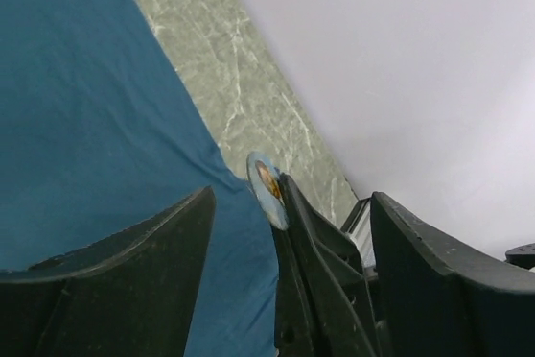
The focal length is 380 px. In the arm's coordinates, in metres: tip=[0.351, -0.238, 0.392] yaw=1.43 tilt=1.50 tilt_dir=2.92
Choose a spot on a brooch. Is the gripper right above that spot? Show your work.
Brooch: pixel (266, 189)
Going straight down, the gripper lands at: (24, 310)
Error right in the image ≈ 0.013 m
Error up in the image ≈ 0.019 m
Image right, in the arm's axes = (cos(yaw), sin(yaw)) = (cos(1.43), sin(1.43)) = (0.140, 0.990)
Image up, in the arm's axes = (-sin(yaw), cos(yaw)) = (-0.990, 0.140)
Move = error right · image right + error up · image up = 0.013 · (0.140, 0.990) + 0.019 · (-0.990, 0.140) = (-0.017, 0.016) m
New position = tip + move = (0.351, -0.238) + (-0.017, 0.016) = (0.334, -0.222) m
Length of the move = √((-0.017)² + 0.016²) = 0.023 m
Lined up (within 0.02 m)? 0.023 ≥ 0.02, so no
